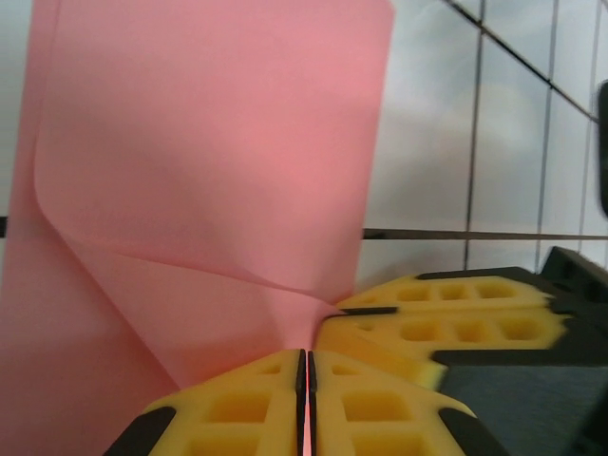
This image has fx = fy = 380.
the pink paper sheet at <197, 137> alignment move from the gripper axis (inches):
1.1 left and 2.1 up
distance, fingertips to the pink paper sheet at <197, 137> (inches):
2.5
